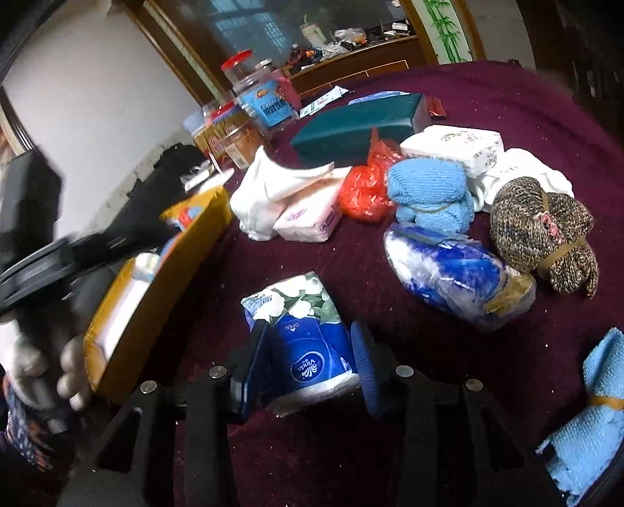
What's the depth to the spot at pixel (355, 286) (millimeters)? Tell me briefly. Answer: It's about 157 mm away.
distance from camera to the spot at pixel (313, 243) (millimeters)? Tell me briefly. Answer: Roughly 202 mm.
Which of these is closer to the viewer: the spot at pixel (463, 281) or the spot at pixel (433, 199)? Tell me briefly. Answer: I'd say the spot at pixel (463, 281).
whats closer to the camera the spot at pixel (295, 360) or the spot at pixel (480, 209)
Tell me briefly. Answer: the spot at pixel (295, 360)
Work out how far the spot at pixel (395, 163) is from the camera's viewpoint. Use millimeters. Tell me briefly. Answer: I'd estimate 142 mm.
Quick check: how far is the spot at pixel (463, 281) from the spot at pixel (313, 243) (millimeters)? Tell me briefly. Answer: Roughly 133 mm in a straight line.
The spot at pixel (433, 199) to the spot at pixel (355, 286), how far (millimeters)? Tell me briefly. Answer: It comes to 75 mm.
